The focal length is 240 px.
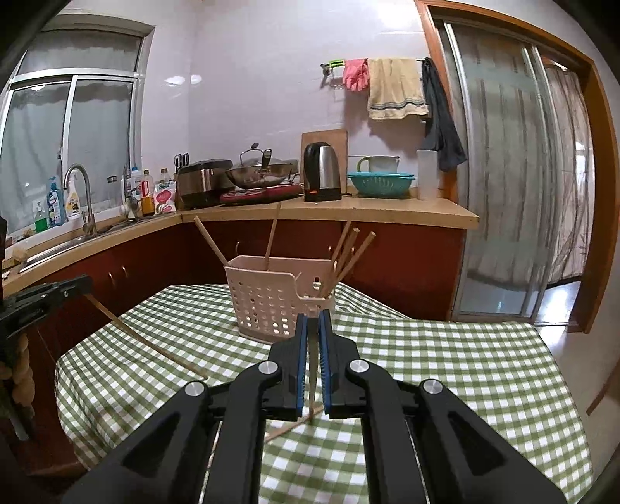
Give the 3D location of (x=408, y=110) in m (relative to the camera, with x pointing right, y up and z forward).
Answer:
(0.441, 0.692, 0.865)

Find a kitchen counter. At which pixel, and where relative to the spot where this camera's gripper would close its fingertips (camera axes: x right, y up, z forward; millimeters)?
(329,211), offset (52, 184, 565)

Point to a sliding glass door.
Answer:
[515, 175]

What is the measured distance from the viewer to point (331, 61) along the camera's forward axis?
36.18 inches

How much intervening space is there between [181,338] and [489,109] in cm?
184.7

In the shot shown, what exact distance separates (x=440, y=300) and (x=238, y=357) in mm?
612

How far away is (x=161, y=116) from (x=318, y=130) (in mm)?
1137

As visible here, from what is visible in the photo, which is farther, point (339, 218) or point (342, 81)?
point (342, 81)

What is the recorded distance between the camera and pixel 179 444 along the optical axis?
4.2cm

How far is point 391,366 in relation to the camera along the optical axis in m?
0.337

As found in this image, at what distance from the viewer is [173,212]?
41.37 inches

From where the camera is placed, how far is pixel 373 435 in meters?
0.049

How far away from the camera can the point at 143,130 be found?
109.5 centimetres

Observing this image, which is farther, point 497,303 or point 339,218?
point 497,303

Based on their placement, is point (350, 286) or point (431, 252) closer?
point (431, 252)

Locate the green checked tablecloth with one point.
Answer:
[446,368]

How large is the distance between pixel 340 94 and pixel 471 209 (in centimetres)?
95.6

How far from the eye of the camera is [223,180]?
109.7 cm

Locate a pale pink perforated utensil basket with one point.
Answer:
[277,301]

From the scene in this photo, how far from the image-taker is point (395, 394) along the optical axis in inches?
2.49

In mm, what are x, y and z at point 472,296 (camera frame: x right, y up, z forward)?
(1123, -242, 1373)

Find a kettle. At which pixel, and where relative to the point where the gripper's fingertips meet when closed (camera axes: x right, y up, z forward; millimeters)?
(322, 171), offset (36, 370, 705)
